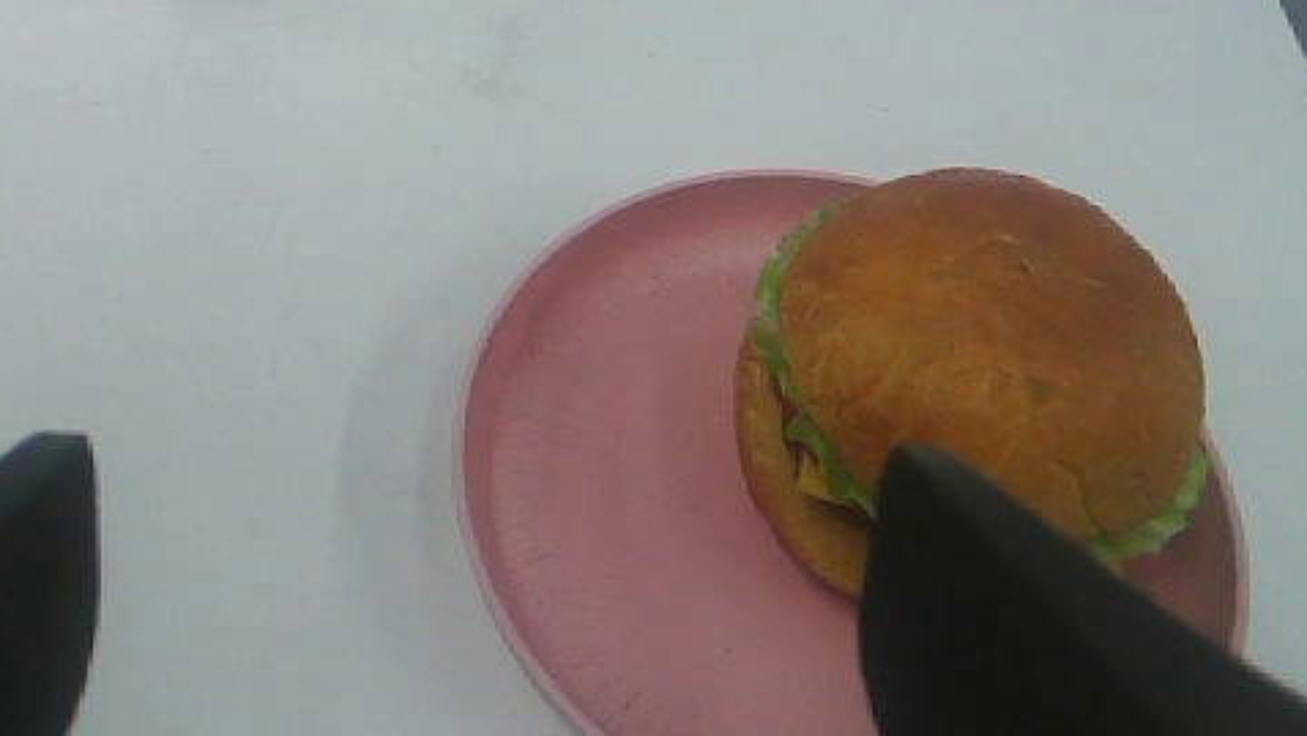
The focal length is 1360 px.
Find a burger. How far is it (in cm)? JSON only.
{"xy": [980, 373], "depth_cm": 30.6}
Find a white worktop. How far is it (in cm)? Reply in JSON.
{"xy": [168, 209], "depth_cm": 45.9}
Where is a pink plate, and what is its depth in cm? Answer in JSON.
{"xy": [602, 477], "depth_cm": 39.6}
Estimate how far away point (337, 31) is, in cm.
51.7
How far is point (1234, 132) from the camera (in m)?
0.499
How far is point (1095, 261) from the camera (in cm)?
31.4
